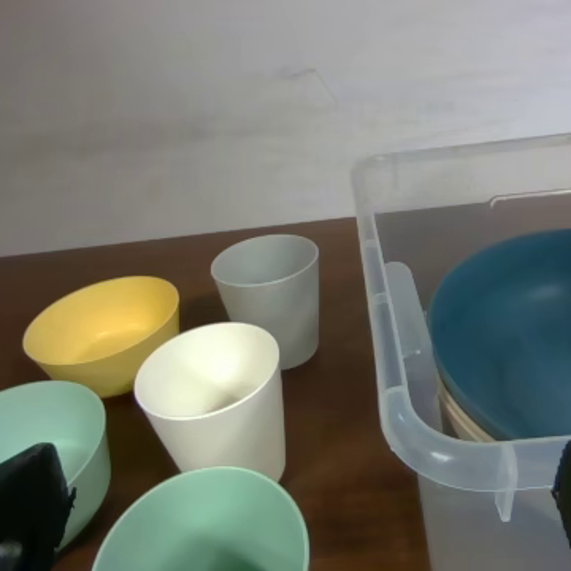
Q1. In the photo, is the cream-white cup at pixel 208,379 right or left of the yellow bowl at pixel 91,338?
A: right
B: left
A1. A

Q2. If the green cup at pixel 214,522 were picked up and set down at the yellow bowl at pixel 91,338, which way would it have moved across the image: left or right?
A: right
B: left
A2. B

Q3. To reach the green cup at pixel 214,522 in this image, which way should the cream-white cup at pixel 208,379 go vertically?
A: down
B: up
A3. A

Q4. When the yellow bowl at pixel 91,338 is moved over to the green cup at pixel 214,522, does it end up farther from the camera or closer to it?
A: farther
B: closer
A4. B

